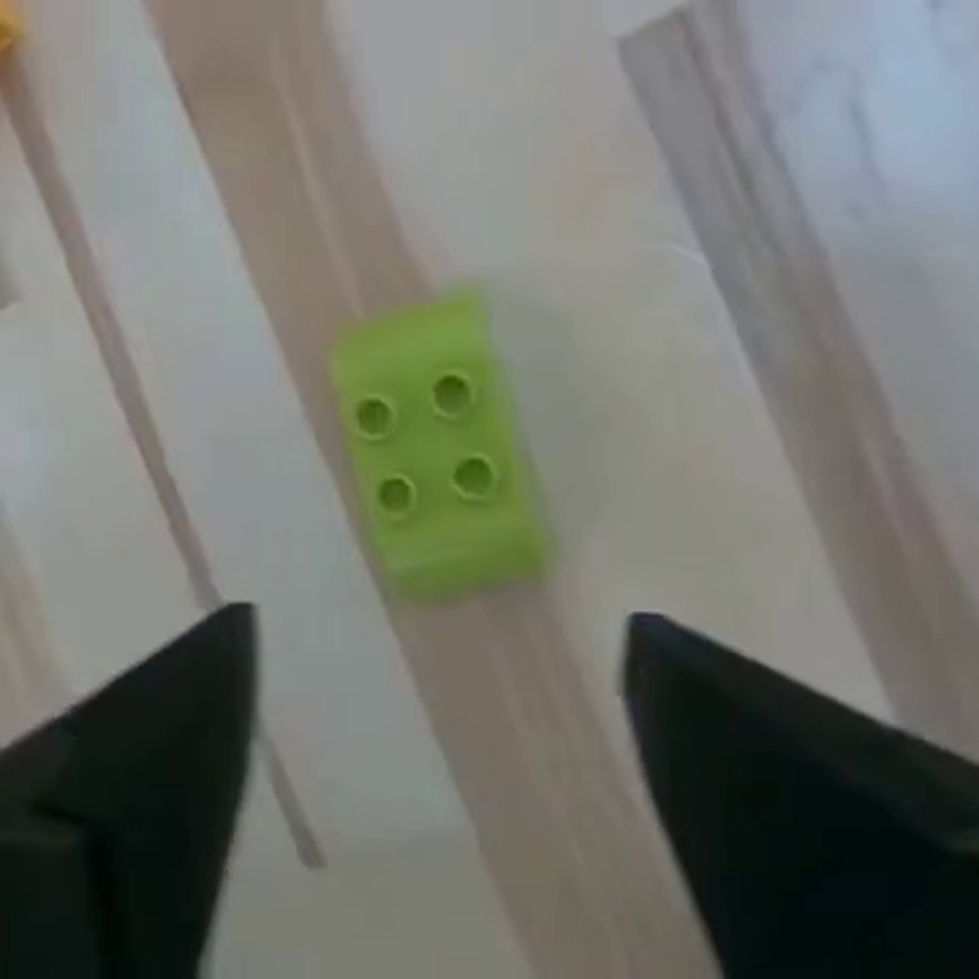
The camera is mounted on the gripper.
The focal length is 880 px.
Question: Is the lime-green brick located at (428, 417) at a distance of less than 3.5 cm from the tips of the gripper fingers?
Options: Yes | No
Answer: No

